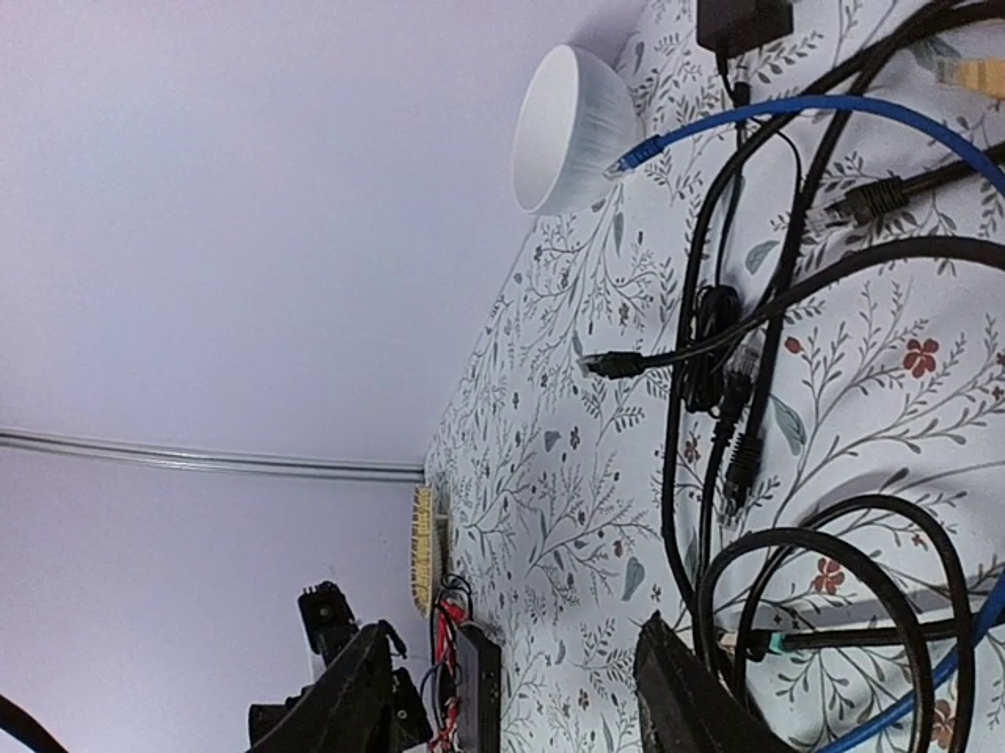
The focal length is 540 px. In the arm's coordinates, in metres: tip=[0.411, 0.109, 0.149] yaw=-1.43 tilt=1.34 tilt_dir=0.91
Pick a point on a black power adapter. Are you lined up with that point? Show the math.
Black power adapter: at (734, 27)
Going straight down, the gripper lands at: (916, 564)
Error right in the image ≈ 0.003 m
Error up in the image ≈ 0.244 m
Image right, in the arm's axes = (cos(yaw), sin(yaw)) = (cos(-1.43), sin(-1.43)) = (0.140, -0.990)
Image up, in the arm's axes = (-sin(yaw), cos(yaw)) = (0.990, 0.140)
Move = error right * image right + error up * image up = 0.003 * (0.140, -0.990) + 0.244 * (0.990, 0.140) = (0.242, 0.031) m
Target = tip + move = (0.411, 0.109) + (0.242, 0.031) = (0.653, 0.140) m
Length of the move = sqrt(0.242^2 + 0.031^2) = 0.244 m
Lined up (within 0.02 m)? 0.244 >= 0.02, so no
